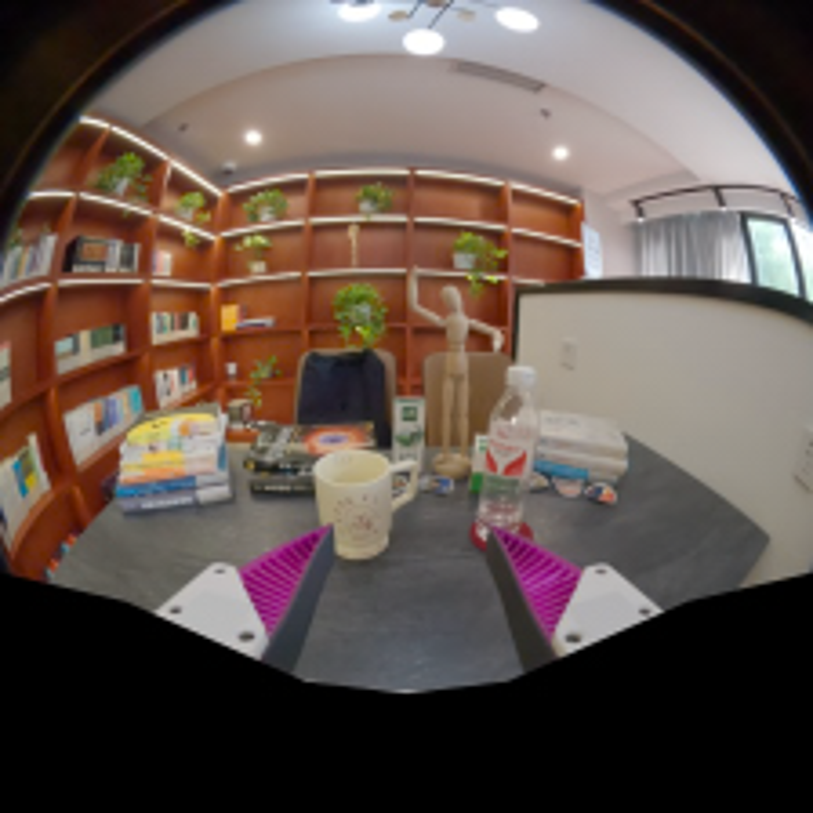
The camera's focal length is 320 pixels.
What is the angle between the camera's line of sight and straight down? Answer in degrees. 73
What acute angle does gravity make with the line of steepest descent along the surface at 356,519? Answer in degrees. 2
